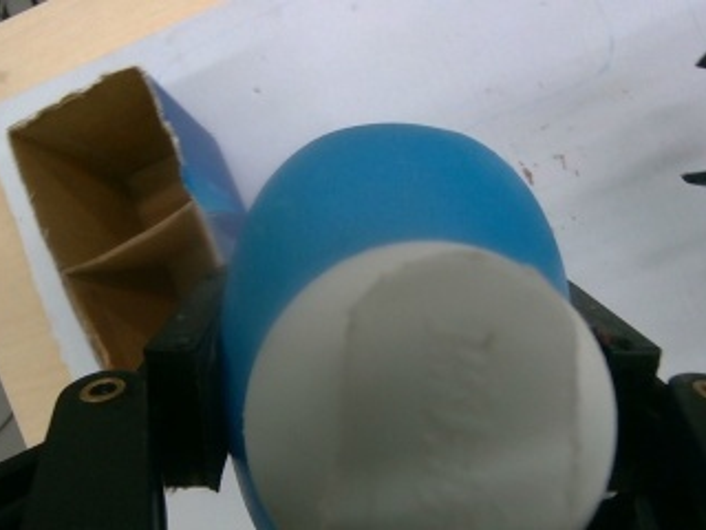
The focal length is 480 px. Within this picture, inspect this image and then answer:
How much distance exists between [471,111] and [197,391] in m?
0.434

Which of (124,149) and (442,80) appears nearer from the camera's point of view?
(124,149)

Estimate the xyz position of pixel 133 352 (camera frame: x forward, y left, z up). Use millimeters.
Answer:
(332, 156, -62)

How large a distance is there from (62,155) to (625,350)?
39.2 cm

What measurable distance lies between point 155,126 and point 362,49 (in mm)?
205

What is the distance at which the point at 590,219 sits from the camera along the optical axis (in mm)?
451

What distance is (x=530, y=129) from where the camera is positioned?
45.1 centimetres

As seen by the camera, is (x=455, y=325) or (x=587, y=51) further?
(x=587, y=51)

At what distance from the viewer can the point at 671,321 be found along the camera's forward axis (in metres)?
0.451

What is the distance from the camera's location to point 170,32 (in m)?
0.459

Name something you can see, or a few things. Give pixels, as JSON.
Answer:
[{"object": "bottle", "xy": [393, 208]}]

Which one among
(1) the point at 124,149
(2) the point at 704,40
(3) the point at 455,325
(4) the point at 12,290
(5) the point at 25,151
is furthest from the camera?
(4) the point at 12,290

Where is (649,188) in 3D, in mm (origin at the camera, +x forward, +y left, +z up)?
(449, -271, 70)

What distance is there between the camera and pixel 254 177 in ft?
1.501

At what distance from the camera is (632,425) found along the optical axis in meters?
0.077

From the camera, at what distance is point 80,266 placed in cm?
29.4

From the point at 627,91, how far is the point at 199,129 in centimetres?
38.6

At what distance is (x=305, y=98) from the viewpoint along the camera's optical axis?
45.5cm
